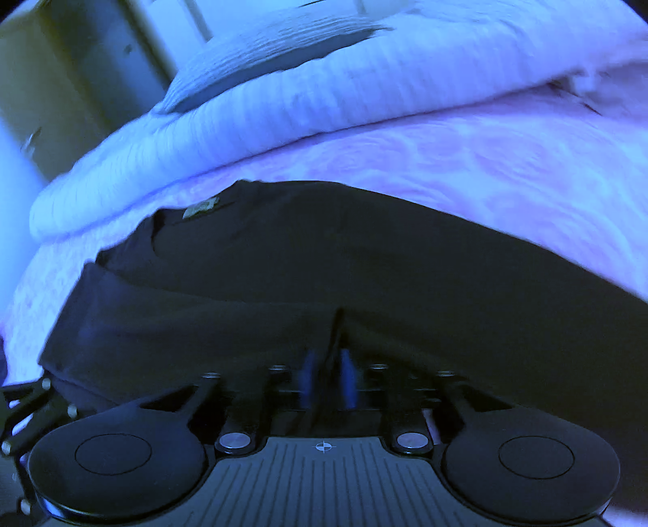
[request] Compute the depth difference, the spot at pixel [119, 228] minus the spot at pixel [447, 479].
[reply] The spot at pixel [119, 228] is farther from the camera than the spot at pixel [447, 479] by 37.9 cm.
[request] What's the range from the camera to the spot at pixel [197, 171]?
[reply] The spot at pixel [197, 171] has a depth from the camera of 40.2 cm.
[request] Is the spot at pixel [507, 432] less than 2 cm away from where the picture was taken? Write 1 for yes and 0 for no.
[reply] 0
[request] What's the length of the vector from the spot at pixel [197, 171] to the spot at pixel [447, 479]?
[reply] distance from the spot at pixel [197, 171] to the spot at pixel [447, 479] is roughly 45.8 cm
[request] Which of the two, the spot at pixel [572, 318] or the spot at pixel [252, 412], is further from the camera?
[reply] Looking at the spot at pixel [572, 318] and the spot at pixel [252, 412], the one further back is the spot at pixel [572, 318].
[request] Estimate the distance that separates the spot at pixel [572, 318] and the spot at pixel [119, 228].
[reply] The actual distance between the spot at pixel [572, 318] and the spot at pixel [119, 228] is close to 56.8 cm.
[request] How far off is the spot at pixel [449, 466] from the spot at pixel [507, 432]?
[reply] The actual distance between the spot at pixel [507, 432] and the spot at pixel [449, 466] is close to 1.9 cm.
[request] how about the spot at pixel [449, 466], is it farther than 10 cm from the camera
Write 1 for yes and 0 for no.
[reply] 0
